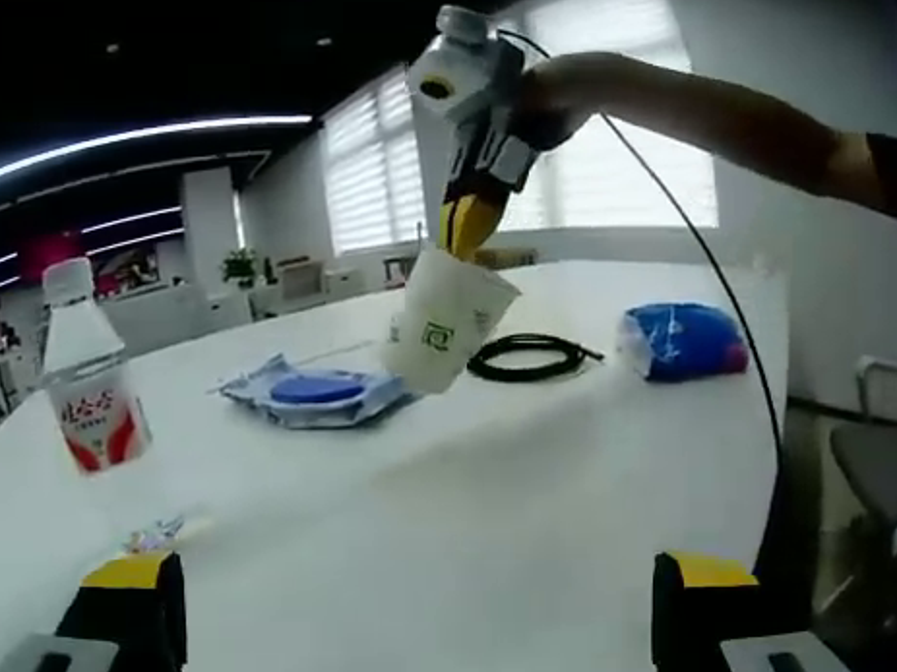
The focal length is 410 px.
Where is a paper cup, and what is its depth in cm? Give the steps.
Location: (456, 305)
Edge pixels: (399, 375), (475, 265)
Size in pixels = sqrt((475 - 399)^2 + (375 - 265)^2) = 134 px
Physical size ≈ 8.1 cm
Distance from the camera = focal length * physical size / size in pixels = 410 * 8.1 / 134 = 24.8 cm
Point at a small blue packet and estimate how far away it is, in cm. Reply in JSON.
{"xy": [301, 399], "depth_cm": 38.1}
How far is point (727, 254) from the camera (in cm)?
171.7
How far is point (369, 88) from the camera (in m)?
3.671
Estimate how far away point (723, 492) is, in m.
0.187
